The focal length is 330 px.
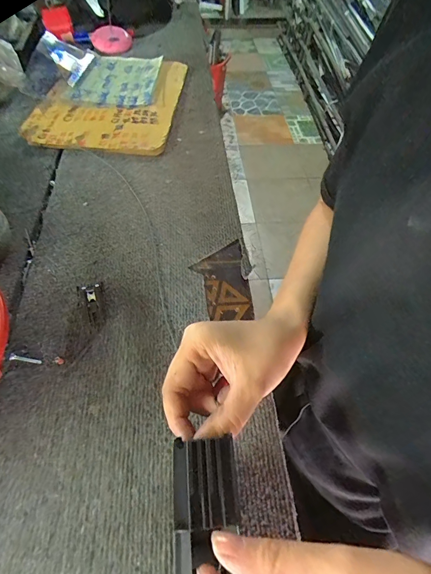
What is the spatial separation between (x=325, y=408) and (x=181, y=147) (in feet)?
1.519

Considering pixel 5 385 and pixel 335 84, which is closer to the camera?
pixel 5 385

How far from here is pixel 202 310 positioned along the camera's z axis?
1.217 feet

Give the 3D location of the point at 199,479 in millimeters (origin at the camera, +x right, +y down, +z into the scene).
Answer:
(-9, 110, 190)

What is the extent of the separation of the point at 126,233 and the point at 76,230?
6.5cm

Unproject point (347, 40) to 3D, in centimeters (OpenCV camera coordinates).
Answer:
(87.2, -162.5, 218.5)

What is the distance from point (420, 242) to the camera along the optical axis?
18.9 cm

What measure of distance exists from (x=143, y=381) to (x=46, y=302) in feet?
0.475

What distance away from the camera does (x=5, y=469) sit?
0.891 ft

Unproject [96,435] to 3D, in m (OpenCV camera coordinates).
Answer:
(-0.104, 0.130, 0.291)

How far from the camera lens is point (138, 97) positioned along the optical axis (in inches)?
25.16

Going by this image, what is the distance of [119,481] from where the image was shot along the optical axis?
27.2 cm

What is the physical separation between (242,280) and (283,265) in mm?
1515

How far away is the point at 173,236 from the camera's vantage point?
43.8 cm

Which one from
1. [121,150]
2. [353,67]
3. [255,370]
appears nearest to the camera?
[255,370]

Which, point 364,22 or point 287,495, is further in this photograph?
point 364,22

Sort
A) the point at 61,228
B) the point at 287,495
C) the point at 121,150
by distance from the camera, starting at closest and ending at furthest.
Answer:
the point at 287,495 < the point at 61,228 < the point at 121,150

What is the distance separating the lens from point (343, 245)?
228 mm

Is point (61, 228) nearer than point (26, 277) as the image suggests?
No

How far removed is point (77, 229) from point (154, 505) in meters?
0.327

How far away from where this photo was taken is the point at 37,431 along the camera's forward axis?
0.953ft

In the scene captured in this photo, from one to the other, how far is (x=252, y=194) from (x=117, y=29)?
150.7 cm

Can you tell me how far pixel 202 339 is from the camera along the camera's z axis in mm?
234
